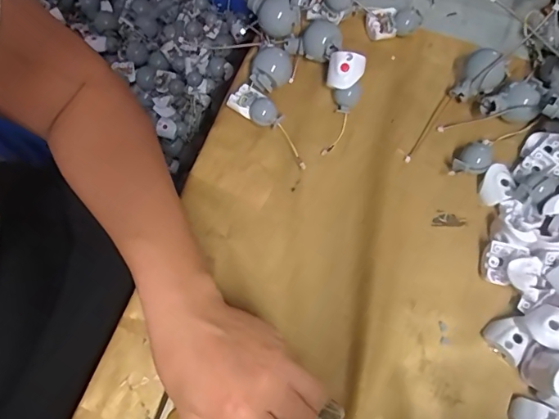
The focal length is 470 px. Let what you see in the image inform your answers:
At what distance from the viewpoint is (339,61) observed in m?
0.417

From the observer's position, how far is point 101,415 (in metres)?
0.340

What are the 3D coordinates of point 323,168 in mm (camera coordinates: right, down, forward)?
(39, -36, 409)

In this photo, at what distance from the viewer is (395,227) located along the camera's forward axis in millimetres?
388

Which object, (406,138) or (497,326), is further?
(406,138)

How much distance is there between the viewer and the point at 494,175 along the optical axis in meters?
0.391

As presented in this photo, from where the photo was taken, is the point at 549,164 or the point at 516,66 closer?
the point at 549,164

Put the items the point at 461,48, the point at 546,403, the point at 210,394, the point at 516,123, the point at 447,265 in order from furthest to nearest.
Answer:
the point at 461,48
the point at 516,123
the point at 447,265
the point at 546,403
the point at 210,394

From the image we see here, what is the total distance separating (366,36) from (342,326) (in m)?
0.294

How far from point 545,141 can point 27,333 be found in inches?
19.30

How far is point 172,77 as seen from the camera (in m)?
0.761

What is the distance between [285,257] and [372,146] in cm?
12.9

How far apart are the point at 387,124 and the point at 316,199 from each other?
9.8 cm

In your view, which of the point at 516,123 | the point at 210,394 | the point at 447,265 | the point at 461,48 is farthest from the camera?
the point at 461,48

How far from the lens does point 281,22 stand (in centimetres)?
44.0

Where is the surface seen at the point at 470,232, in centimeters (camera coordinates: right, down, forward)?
(15.9, 1.9, 38.8)

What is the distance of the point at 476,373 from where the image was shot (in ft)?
1.137

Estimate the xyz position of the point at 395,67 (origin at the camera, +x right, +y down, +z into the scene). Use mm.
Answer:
(114, -140, 458)

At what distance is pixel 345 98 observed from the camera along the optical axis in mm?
423

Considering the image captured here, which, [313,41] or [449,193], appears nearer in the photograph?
[449,193]

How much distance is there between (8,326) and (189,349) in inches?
9.67

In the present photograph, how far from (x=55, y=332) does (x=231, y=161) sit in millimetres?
226

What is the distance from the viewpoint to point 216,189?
0.408m
